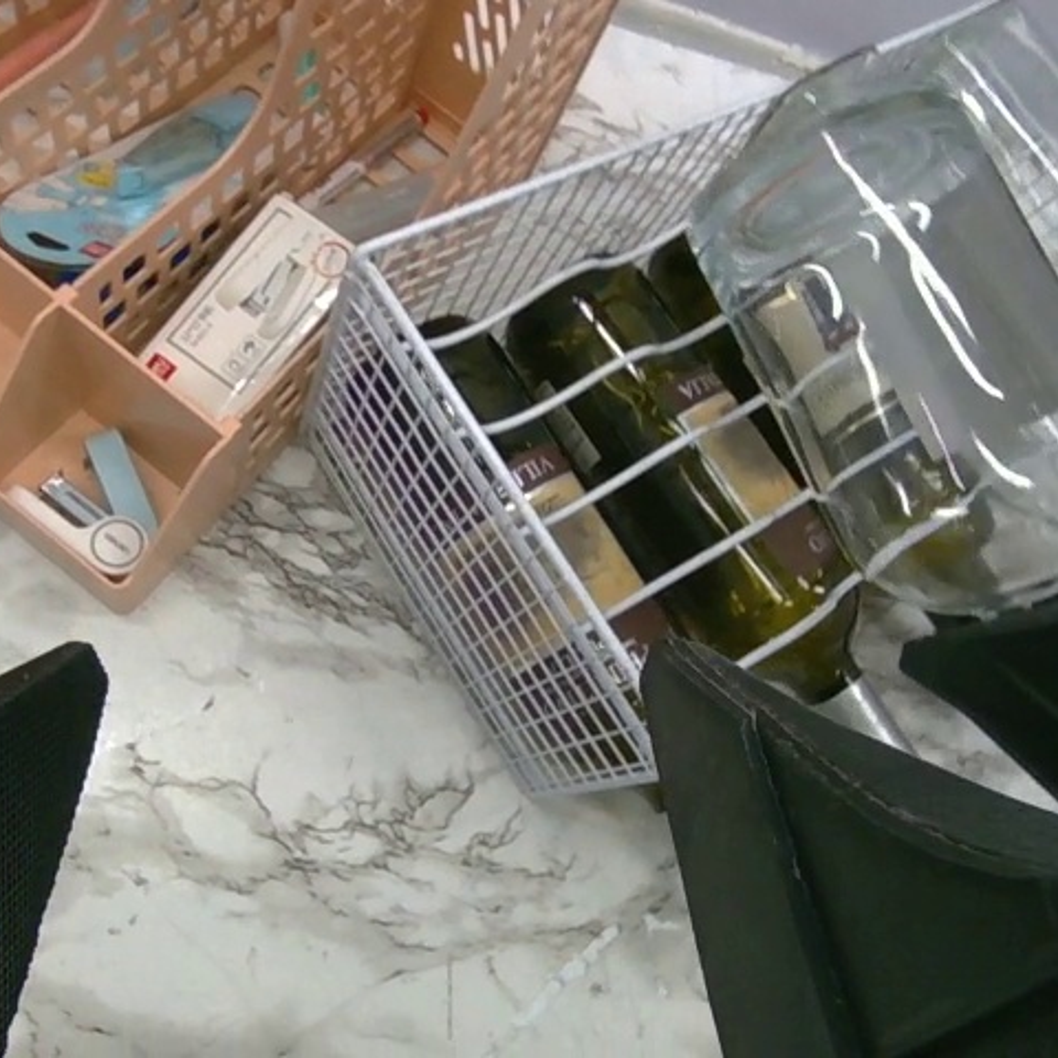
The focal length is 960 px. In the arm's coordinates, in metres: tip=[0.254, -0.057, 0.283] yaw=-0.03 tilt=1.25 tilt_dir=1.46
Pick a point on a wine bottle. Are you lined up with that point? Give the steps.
Wine bottle: at (679, 298)
Going straight down, the gripper lands at: (247, 817)
Gap right in the picture ≈ 0.189 m
Gap up in the picture ≈ 0.241 m
Picture right, in the arm's axes = (cos(yaw), sin(yaw)) = (cos(-0.03), sin(-0.03)) = (1.000, -0.030)
Picture up, in the arm's axes = (-sin(yaw), cos(yaw)) = (0.030, 1.000)
Move = gap right × picture right + gap up × picture up = 0.189 × (1.000, -0.030) + 0.241 × (0.030, 1.000) = (0.196, 0.235) m
Target = tip + move = (0.254, -0.057) + (0.196, 0.235) = (0.450, 0.178) m
Length of the move = √(0.196² + 0.235²) = 0.306 m
Lined up (within 0.02 m)? 0.306 ≥ 0.02, so no
